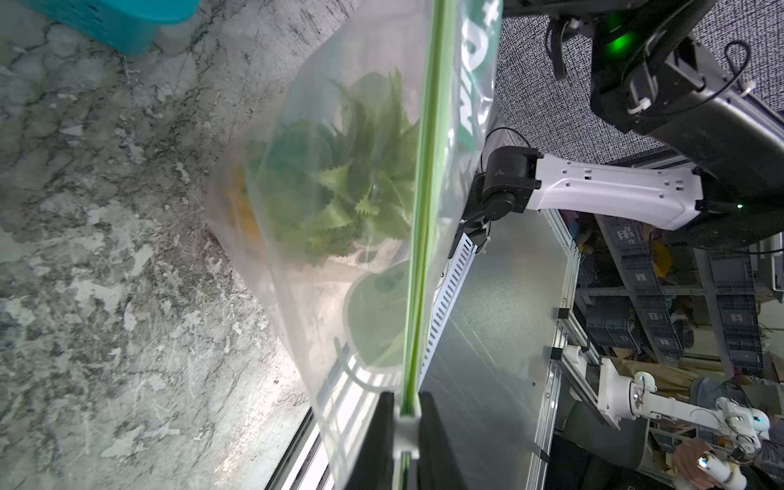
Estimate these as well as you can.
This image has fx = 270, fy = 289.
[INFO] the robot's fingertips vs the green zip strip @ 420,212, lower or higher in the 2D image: lower
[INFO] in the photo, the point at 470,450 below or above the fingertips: below
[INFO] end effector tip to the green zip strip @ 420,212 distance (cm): 6.7
